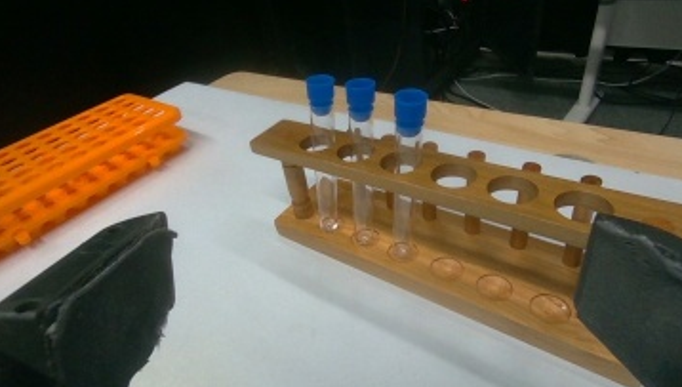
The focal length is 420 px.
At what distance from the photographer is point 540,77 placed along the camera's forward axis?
1879 millimetres

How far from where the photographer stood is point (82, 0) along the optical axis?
100.5 cm

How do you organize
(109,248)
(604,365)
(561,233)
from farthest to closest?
(604,365) > (561,233) > (109,248)

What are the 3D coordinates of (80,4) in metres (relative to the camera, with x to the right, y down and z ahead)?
(-0.636, -0.461, 1.003)

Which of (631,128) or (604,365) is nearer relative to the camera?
(604,365)

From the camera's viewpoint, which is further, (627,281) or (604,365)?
(604,365)

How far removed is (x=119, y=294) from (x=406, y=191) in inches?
6.54

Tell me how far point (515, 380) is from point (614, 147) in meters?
0.277

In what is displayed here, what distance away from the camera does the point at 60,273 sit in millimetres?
63

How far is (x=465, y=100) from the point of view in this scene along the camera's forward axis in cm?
181.4

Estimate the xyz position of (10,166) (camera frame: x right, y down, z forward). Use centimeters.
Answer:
(-31.8, -2.6, 38.8)

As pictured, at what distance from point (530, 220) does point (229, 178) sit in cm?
29.6

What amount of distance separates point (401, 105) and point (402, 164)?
1.48 inches

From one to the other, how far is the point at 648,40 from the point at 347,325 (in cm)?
160.8

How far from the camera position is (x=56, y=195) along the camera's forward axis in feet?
1.254

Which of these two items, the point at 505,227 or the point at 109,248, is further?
the point at 505,227

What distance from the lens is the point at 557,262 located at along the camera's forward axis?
0.810ft

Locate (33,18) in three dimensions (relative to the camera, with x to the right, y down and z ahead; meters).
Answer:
(-0.688, -0.392, 0.914)

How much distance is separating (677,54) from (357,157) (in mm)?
2044

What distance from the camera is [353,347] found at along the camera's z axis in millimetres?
237

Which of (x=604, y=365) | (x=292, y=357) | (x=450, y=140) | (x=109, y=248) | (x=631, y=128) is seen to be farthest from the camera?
(x=631, y=128)

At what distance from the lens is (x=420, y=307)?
0.831 ft

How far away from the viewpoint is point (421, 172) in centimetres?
21.9
